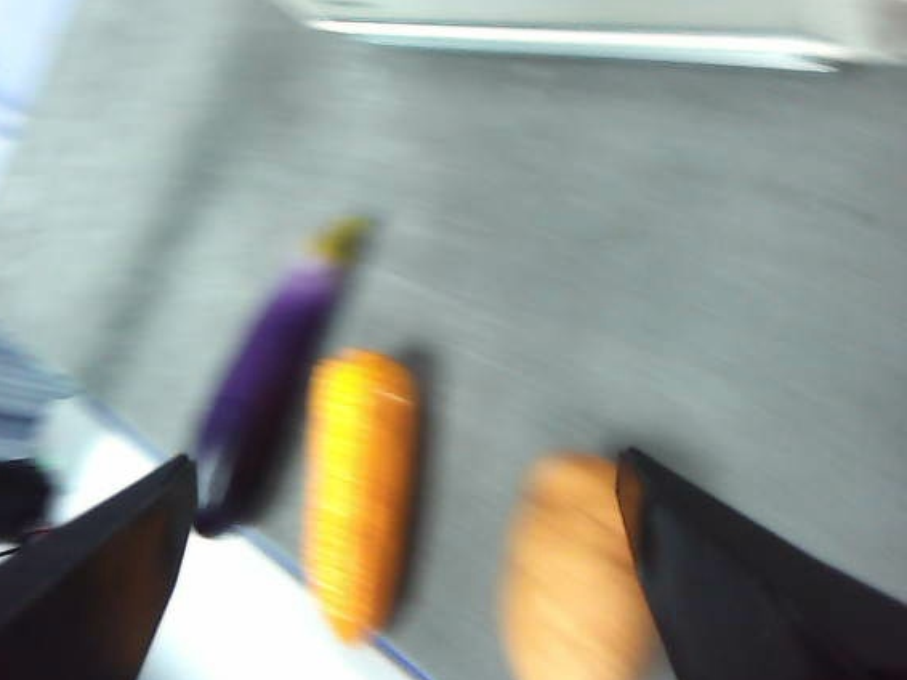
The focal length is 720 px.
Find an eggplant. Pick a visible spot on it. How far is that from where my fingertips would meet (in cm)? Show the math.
Where the fingertips would meet: at (412, 474), depth: about 12.3 cm
Eggplant: at (266, 384), depth: about 41.6 cm
Ahead = object depth - fingertip depth = 41.6 - 12.3 = 29.3 cm
Right of the fingertips: about -8.2 cm
Down from the fingertips: about 1.8 cm
Total distance = sqrt(ahead^2 + right^2 + down^2) = sqrt(29.3^2 + (-8.2)^2 + 1.8^2) = 30.5 cm
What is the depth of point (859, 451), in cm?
26.1
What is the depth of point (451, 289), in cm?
38.7
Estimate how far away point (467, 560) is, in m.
0.339
